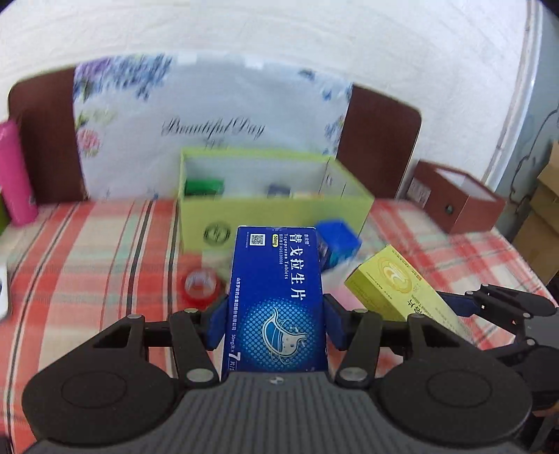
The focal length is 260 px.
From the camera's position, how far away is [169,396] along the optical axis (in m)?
0.050

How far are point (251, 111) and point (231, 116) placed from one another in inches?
1.32

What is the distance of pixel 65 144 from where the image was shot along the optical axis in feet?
1.018

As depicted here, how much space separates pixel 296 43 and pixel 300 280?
40.7 centimetres

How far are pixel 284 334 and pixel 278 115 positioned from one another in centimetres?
37.9

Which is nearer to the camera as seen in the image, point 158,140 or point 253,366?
point 253,366

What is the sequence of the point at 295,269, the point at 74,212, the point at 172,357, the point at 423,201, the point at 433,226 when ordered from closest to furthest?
1. the point at 295,269
2. the point at 172,357
3. the point at 74,212
4. the point at 433,226
5. the point at 423,201

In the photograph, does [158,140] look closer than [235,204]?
No

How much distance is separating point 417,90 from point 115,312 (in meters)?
0.680

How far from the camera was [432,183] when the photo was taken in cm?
53.1

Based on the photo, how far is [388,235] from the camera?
45.9cm

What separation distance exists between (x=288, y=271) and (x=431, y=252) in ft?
1.385

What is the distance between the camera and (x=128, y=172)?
1.271 ft

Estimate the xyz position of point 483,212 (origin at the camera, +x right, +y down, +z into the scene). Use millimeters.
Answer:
(522, -60, 498)

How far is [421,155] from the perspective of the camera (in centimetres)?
57.2

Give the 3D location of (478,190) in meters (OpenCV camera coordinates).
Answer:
(0.622, -0.142, 0.608)

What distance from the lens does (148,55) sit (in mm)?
285

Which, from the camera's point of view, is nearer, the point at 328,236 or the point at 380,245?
the point at 328,236

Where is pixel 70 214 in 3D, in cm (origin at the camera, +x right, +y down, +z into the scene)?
(-35.6, -3.8, 34.5)

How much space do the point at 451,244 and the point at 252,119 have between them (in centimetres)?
48.7

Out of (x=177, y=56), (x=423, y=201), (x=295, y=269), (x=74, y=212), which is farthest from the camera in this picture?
(x=423, y=201)

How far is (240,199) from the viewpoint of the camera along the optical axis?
302 millimetres

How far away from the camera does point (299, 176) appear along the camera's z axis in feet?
1.579
